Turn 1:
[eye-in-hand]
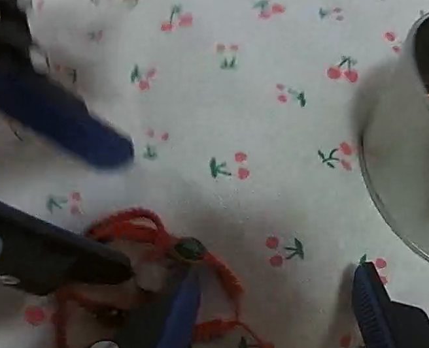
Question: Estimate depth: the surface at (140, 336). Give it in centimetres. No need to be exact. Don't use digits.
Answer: Nine centimetres.

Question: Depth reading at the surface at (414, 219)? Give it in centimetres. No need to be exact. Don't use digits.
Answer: Twelve centimetres.

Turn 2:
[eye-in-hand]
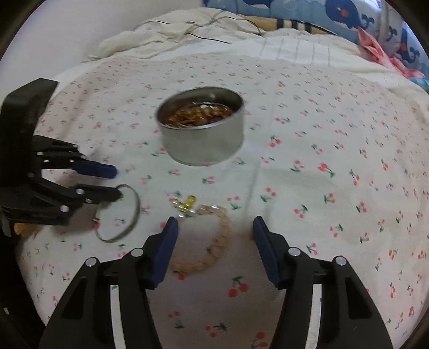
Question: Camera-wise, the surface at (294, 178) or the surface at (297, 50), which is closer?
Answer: The surface at (294, 178).

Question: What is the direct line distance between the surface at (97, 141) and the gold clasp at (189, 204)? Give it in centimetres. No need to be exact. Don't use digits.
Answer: Twenty-two centimetres.

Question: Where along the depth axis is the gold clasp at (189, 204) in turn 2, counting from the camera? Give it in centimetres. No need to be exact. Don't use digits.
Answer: Fourteen centimetres.

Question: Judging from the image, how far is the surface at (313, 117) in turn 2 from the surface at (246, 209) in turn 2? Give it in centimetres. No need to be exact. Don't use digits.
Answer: Sixteen centimetres.

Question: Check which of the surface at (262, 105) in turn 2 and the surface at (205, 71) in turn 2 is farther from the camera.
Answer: The surface at (205, 71) in turn 2.

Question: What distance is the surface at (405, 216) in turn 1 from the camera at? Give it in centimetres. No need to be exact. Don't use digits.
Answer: Twelve centimetres.

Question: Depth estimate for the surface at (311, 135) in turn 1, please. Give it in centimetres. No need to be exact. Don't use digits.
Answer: Fourteen centimetres.

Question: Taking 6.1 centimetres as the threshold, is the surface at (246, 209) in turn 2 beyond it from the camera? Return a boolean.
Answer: True

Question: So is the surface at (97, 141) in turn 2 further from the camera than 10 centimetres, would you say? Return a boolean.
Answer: True

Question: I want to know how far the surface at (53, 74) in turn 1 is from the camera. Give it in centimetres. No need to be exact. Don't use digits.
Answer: Sixteen centimetres.

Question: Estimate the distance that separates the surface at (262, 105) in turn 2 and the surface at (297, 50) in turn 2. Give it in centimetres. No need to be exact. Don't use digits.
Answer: Thirty-eight centimetres.

